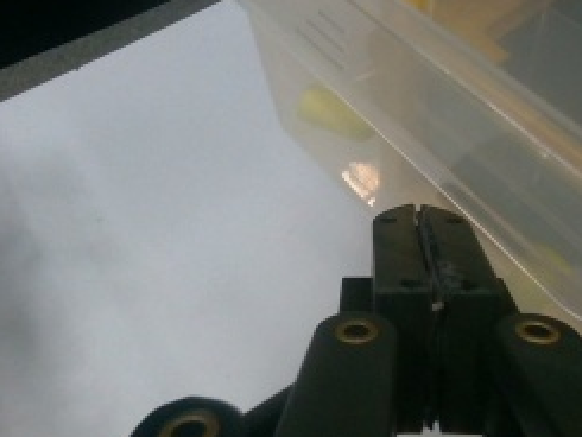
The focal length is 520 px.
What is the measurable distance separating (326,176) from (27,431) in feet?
0.642

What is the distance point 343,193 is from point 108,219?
13.8 centimetres

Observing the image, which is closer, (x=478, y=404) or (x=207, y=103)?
(x=478, y=404)

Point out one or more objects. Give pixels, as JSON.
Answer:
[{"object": "clear plastic drawer", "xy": [526, 141]}]

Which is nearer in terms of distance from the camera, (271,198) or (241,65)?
(271,198)

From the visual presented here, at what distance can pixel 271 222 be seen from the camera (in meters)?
0.298

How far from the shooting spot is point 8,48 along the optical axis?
1182 millimetres

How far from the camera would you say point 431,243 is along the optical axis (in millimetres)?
97

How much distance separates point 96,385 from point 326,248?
0.432 ft

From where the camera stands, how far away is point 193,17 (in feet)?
1.342

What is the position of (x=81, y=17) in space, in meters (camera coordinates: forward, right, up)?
(1.197, -0.448, 0.437)

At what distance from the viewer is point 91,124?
1.190 feet

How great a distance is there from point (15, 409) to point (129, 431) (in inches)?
2.33

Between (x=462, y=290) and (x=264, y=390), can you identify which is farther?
(x=264, y=390)

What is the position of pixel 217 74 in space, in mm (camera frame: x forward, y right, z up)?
(370, -50, 100)

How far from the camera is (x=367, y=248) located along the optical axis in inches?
10.94

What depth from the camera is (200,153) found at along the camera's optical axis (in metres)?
0.334

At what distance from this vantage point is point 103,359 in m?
0.271
